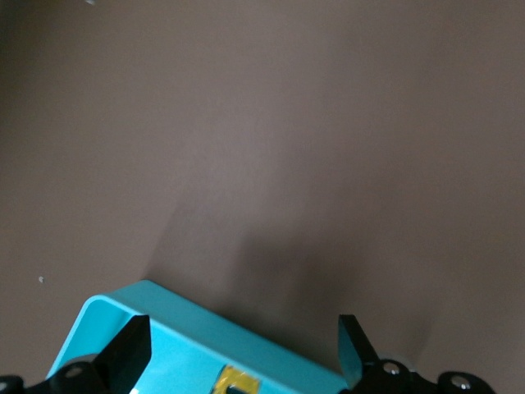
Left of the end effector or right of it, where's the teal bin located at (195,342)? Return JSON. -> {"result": "left"}
